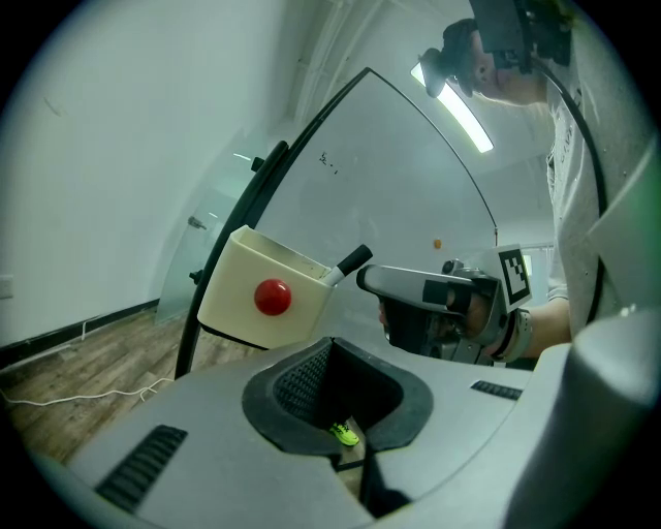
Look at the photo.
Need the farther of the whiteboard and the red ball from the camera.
the whiteboard
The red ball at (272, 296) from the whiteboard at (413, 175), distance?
47.6 centimetres
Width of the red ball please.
2.9 centimetres
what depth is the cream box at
12.3 centimetres
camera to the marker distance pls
17.0 centimetres
